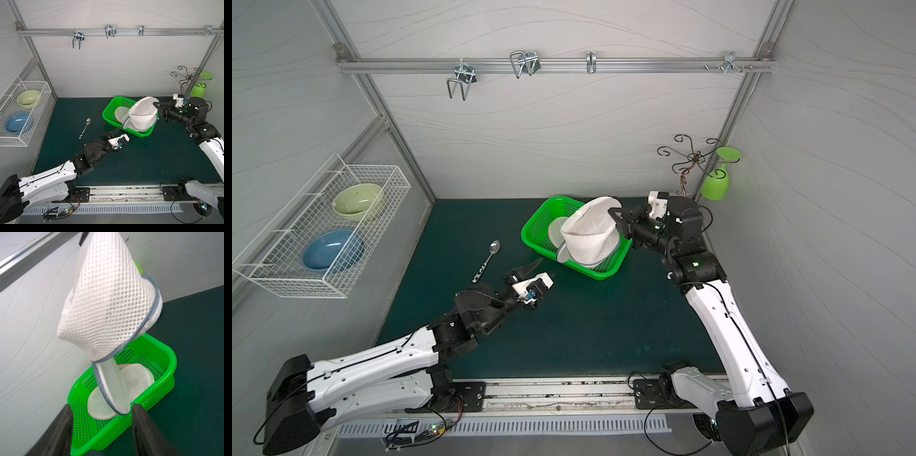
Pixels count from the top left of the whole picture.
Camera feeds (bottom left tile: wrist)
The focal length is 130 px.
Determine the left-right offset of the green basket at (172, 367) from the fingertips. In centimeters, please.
right: 15.7 cm
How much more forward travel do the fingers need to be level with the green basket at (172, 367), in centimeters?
~16.3 cm
